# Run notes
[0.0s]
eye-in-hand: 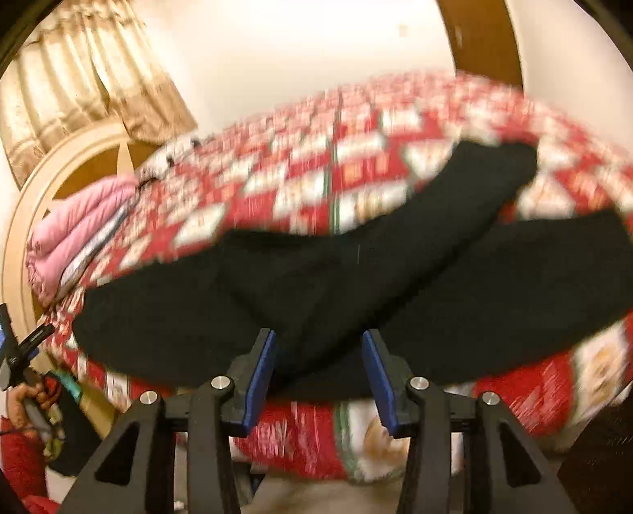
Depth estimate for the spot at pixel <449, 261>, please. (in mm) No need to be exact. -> ~170 millimeters
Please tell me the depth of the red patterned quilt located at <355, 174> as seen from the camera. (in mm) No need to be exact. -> ~303 millimeters
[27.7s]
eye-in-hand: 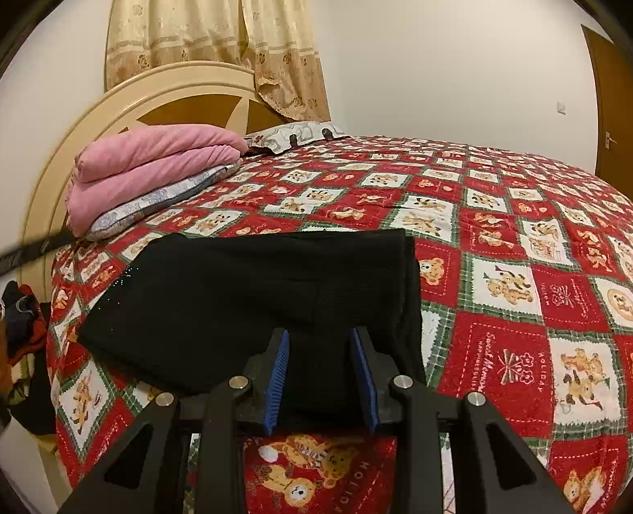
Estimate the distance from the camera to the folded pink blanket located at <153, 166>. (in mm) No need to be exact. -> ~495 millimeters
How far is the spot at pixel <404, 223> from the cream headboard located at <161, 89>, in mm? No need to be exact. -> ~1080 millimeters
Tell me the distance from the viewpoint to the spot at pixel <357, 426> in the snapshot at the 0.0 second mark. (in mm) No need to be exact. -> ~134 millimeters
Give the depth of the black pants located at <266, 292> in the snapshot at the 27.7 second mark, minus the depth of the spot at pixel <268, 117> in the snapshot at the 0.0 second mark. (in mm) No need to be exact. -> -931 millimeters
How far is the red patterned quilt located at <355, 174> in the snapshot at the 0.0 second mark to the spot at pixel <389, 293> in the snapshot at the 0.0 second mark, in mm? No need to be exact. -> ~188 millimeters
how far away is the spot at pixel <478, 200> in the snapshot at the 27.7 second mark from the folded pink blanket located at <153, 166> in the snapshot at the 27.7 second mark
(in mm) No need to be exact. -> ~705 millimeters
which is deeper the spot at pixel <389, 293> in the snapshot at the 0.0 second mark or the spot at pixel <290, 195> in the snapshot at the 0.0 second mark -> The spot at pixel <290, 195> in the snapshot at the 0.0 second mark
